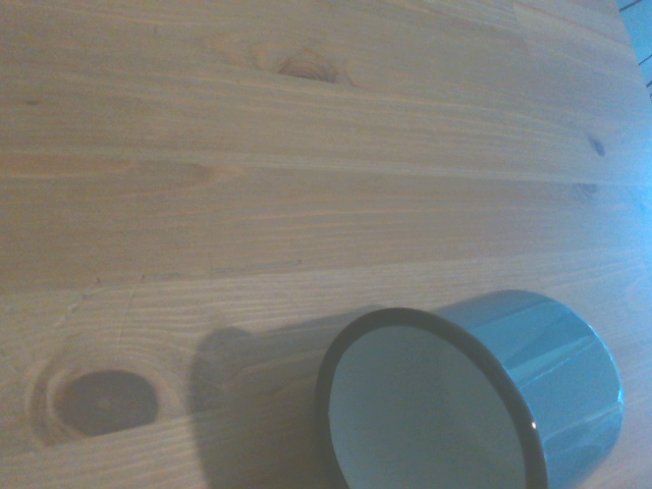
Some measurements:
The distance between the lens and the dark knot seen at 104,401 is 0.196 m.
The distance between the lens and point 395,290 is 0.290 m.
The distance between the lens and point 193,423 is 0.211 m.
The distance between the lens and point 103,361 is 0.200 m.
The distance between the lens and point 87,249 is 0.207 m.
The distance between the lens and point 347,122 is 0.304 m.
